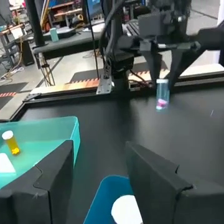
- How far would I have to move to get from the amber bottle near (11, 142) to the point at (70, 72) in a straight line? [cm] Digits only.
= 293.4
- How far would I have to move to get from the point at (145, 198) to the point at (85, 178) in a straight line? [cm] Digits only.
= 35.3
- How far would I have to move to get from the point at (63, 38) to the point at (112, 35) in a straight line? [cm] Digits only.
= 52.2
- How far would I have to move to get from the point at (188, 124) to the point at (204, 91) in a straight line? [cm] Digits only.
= 17.5
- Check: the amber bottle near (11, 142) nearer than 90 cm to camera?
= Yes
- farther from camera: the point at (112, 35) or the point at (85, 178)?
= point at (112, 35)
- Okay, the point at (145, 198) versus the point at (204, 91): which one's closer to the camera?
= point at (145, 198)
